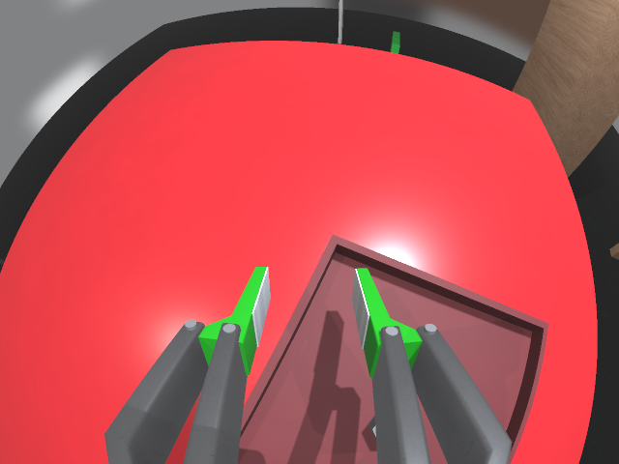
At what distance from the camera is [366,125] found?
0.808 feet

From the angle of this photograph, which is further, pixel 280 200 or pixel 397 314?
pixel 280 200

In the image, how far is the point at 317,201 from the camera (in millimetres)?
203

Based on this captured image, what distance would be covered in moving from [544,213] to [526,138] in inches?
5.07

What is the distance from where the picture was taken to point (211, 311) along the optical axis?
16.4 centimetres

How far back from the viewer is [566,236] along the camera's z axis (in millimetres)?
178

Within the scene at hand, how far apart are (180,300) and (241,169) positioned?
0.123 m

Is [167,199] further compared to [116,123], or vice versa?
[116,123]

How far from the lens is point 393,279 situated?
6.60 inches

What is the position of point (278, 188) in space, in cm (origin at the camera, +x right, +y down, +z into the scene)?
(-2.6, -3.5, 21.0)

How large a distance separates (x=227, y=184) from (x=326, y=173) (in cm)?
8.6

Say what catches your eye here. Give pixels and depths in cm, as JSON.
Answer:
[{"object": "tray", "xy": [334, 371], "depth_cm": 14.1}]

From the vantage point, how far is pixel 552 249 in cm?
17.3

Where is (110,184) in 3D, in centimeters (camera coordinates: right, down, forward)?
(-22.2, -5.4, 22.7)

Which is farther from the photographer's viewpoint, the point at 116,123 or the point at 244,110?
the point at 116,123

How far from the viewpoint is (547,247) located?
0.174 metres

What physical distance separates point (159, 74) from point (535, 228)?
0.586m

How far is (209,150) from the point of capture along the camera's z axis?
23.7 cm
